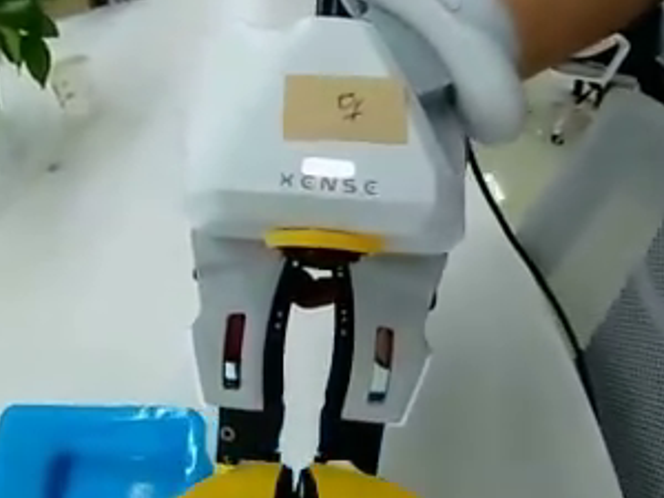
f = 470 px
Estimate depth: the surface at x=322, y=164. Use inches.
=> 3.5in
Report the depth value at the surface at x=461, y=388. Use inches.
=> 10.9in
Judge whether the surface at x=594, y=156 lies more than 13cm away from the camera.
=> yes
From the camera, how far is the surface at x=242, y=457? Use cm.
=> 15.0cm
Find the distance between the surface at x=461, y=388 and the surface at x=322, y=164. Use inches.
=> 9.0in
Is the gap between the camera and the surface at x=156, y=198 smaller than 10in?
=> no
